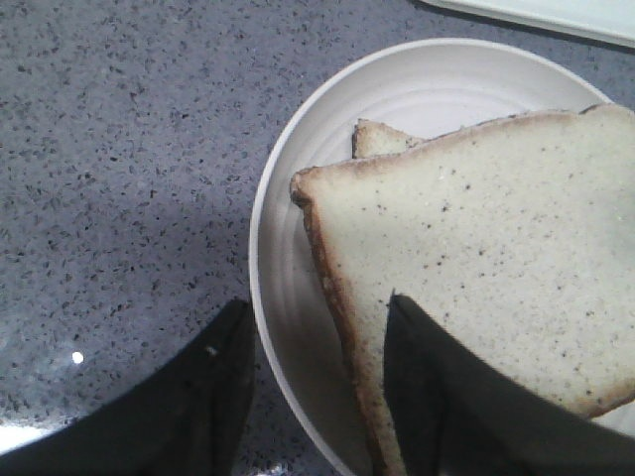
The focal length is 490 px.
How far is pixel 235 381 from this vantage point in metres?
0.096

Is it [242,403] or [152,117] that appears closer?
[242,403]

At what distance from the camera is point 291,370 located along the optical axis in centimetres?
17.0

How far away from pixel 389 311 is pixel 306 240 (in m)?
0.093

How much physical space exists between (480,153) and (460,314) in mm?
57

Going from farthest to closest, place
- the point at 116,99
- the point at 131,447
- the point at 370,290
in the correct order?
the point at 116,99
the point at 370,290
the point at 131,447

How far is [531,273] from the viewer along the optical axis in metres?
0.170

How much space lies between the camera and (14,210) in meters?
0.185

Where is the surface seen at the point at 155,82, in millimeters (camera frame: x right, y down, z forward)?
(-70, -57, 211)

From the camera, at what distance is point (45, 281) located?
18.1cm

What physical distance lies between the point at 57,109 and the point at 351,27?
13.8 cm

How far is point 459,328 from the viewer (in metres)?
0.166

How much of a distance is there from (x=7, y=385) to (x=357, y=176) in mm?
141

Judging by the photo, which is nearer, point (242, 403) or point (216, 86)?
point (242, 403)

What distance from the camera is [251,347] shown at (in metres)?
0.112

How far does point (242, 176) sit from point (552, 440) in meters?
0.165

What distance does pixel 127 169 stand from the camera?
198 millimetres

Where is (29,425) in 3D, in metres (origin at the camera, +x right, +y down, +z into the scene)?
(-0.099, 0.072, 0.167)

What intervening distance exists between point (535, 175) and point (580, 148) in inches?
0.81

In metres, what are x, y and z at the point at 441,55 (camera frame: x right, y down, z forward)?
(0.055, -0.072, 0.218)

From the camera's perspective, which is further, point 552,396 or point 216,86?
point 216,86

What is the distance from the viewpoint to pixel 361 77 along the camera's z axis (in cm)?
20.6

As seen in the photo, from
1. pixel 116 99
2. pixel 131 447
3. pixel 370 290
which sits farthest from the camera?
pixel 116 99
